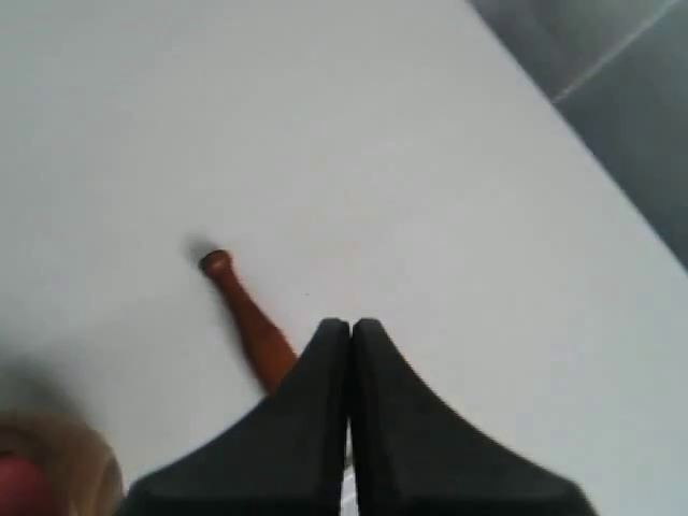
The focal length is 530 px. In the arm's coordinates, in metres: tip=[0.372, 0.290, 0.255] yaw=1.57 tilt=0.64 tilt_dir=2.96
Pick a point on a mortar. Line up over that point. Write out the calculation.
Mortar: at (48, 473)
Spot straight below the gripper: (284, 384)
Offset right in the image: about -0.112 m
Offset up in the image: about -0.041 m
Image right, in the arm's axes = (cos(yaw), sin(yaw)) = (cos(1.57), sin(1.57)) = (0.001, 1.000)
Image up, in the arm's axes = (-sin(yaw), cos(yaw)) = (-1.000, 0.001)
Move = offset right * image right + offset up * image up = -0.112 * (0.001, 1.000) + (-0.041) * (-1.000, 0.001) = (0.041, -0.112) m
New position = tip + move = (0.372, 0.290) + (0.041, -0.112) = (0.413, 0.178) m
Length of the move = sqrt(0.041^2 + (-0.112)^2) = 0.119 m
Lined up before the move (within 0.02 m)? 0.119 >= 0.02, so no
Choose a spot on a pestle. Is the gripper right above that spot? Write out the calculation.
Pestle: at (245, 316)
Spot straight below the gripper: (284, 384)
Offset right in the image: about -0.031 m
Offset up in the image: about 0.046 m
Image right, in the arm's axes = (cos(yaw), sin(yaw)) = (cos(1.57), sin(1.57)) = (0.001, 1.000)
Image up, in the arm's axes = (-sin(yaw), cos(yaw)) = (-1.000, 0.001)
Move = offset right * image right + offset up * image up = -0.031 * (0.001, 1.000) + 0.046 * (-1.000, 0.001) = (-0.046, -0.031) m
New position = tip + move = (0.372, 0.290) + (-0.046, -0.031) = (0.326, 0.259) m
Length of the move = sqrt((-0.046)^2 + (-0.031)^2) = 0.055 m
Lined up (within 0.02 m)? 0.055 >= 0.02, so no
